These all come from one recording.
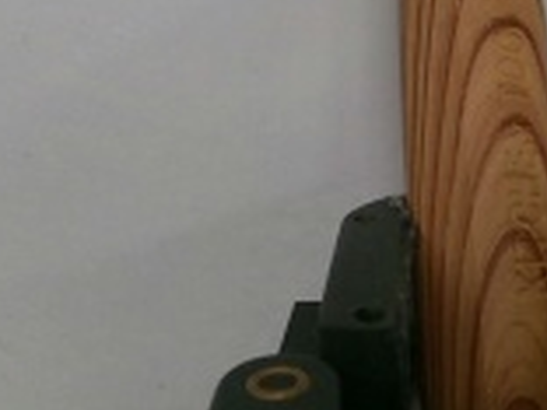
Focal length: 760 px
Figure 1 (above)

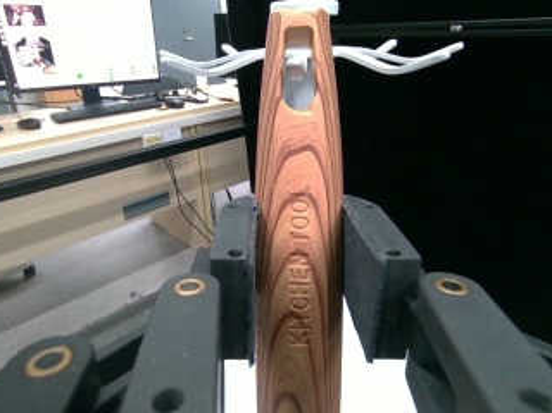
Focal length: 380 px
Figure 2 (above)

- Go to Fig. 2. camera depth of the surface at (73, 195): 133.9cm
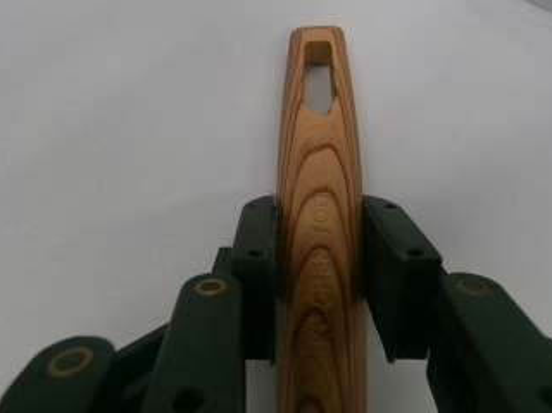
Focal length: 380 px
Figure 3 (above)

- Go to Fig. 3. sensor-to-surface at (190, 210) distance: 11.0cm
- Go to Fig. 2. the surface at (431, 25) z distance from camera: 100.5cm
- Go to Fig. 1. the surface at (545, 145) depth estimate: 8.6cm
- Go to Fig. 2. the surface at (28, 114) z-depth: 152.5cm
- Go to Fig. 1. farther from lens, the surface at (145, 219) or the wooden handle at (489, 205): the surface at (145, 219)
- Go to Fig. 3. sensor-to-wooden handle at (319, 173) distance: 8.9cm
